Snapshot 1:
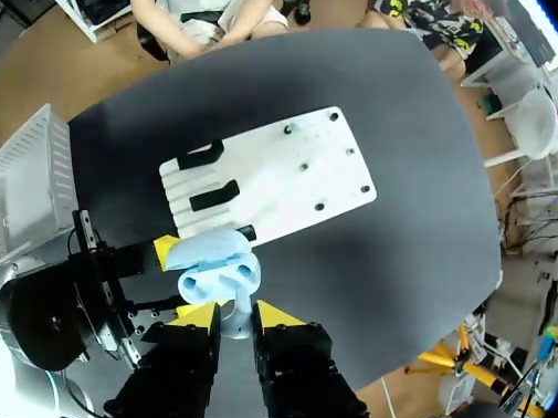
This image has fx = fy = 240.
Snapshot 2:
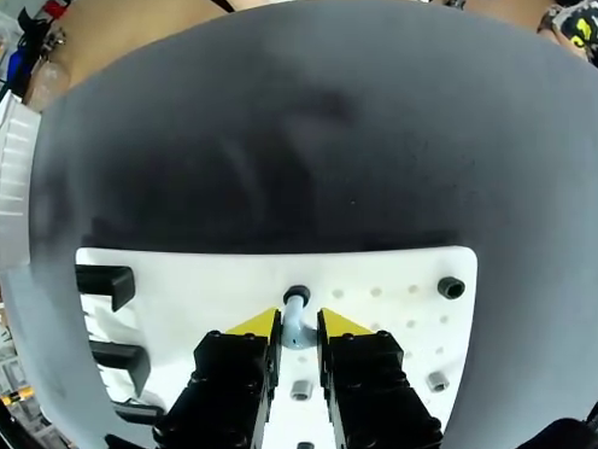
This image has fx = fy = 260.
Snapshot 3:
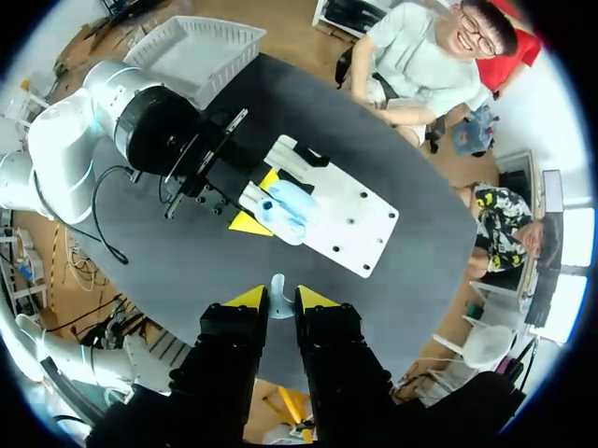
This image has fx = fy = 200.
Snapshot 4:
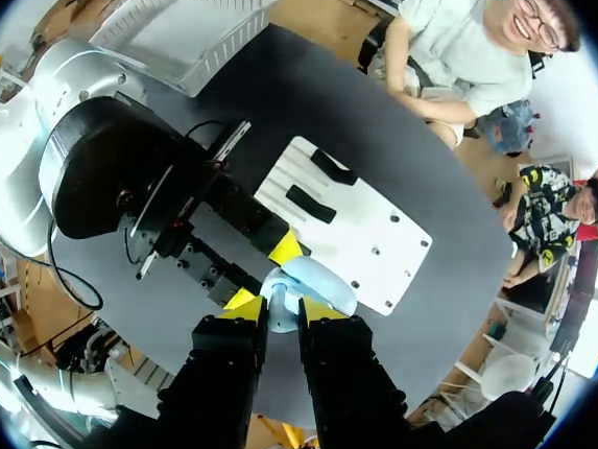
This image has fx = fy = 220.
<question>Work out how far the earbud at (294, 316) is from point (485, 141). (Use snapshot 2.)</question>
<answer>14.7 cm.</answer>
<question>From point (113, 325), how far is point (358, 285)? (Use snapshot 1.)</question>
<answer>32.8 cm.</answer>
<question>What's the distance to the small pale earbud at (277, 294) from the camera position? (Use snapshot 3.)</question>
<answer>10.1 cm.</answer>
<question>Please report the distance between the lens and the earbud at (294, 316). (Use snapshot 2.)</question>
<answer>9.7 cm.</answer>
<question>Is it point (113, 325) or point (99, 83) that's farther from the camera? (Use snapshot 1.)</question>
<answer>Point (99, 83).</answer>
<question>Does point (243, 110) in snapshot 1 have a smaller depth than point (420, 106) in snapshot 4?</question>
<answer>Yes.</answer>
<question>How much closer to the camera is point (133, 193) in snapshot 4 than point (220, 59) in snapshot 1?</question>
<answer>25.6 cm.</answer>
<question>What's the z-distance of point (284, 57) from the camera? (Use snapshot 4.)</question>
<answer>30.2 cm.</answer>
